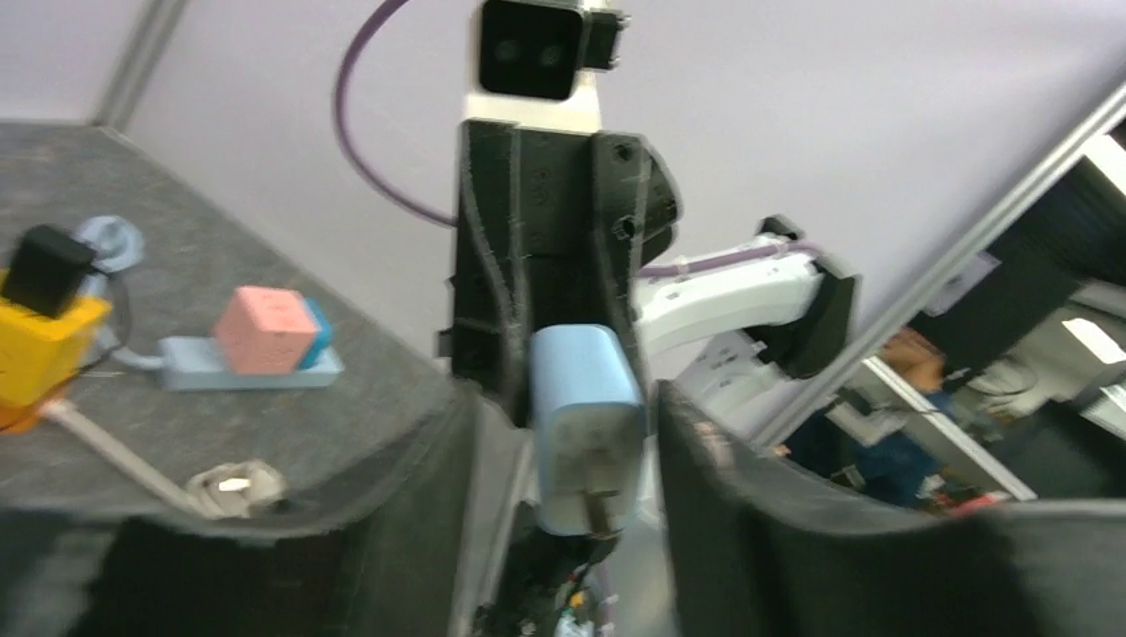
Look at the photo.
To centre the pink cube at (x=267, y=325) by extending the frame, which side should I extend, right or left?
Left.

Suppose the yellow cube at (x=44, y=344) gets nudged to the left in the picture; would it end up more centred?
No.

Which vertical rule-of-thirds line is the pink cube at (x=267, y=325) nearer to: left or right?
Left.

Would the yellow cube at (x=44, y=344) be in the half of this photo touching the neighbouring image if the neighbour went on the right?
No.

